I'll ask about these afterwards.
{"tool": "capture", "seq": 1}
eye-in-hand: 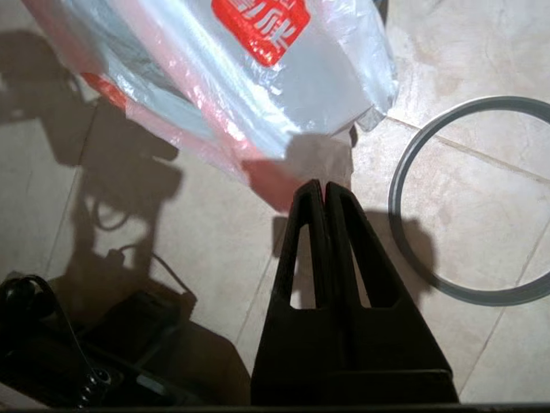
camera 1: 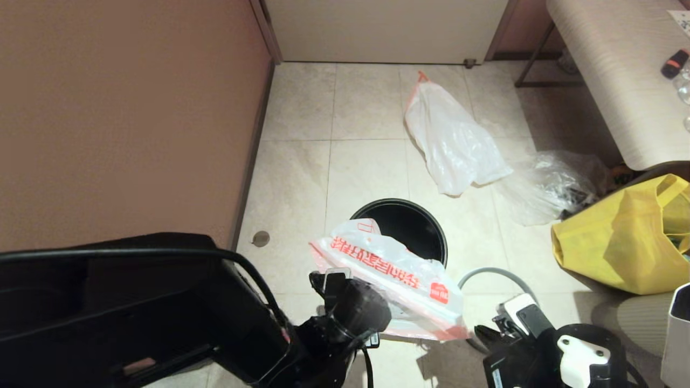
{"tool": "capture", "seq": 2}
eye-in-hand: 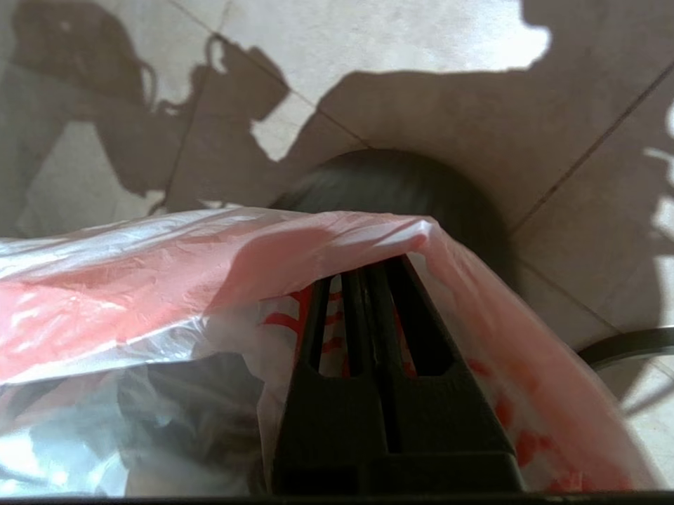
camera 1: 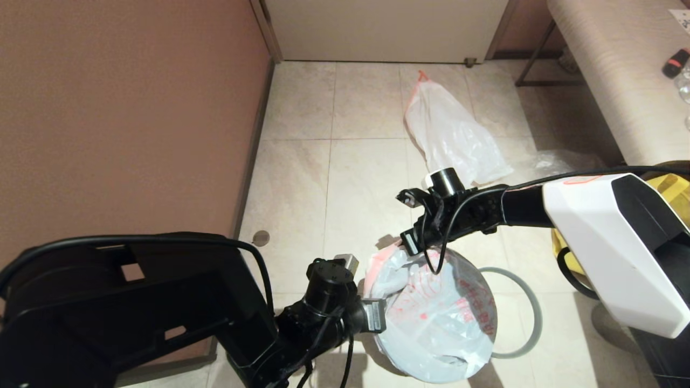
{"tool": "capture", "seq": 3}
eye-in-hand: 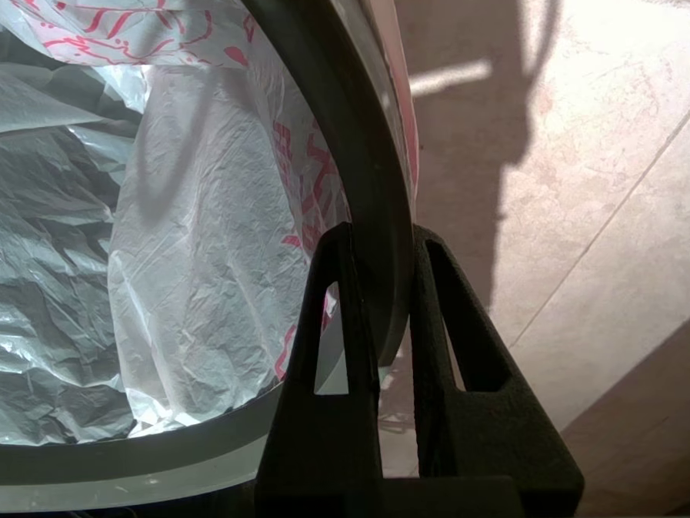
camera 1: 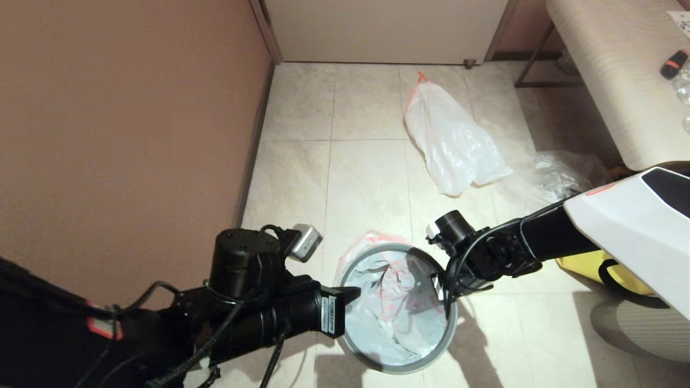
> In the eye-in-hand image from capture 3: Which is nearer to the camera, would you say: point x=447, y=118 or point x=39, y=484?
point x=39, y=484
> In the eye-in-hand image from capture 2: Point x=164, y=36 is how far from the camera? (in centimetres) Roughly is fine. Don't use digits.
forty-three centimetres
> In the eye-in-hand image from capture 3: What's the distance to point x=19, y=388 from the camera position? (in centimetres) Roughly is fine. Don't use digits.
nineteen centimetres
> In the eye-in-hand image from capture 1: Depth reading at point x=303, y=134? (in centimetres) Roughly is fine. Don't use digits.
seventeen centimetres
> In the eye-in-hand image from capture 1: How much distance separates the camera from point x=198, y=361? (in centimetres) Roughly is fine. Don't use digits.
fifty-four centimetres
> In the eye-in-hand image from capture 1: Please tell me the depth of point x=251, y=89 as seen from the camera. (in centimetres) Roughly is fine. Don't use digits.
sixteen centimetres
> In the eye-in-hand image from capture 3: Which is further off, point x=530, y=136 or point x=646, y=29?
point x=530, y=136
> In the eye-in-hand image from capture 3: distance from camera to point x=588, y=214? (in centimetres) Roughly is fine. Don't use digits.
forty-five centimetres
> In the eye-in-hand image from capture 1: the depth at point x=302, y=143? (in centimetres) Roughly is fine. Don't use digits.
seventeen centimetres
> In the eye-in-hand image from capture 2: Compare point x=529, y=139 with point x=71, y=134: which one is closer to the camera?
point x=529, y=139
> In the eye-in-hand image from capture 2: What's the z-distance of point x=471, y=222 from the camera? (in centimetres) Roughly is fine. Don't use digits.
thirty-five centimetres
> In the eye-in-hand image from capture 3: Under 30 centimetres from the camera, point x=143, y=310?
yes
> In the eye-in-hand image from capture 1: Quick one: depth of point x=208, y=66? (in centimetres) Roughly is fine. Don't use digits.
sixteen centimetres
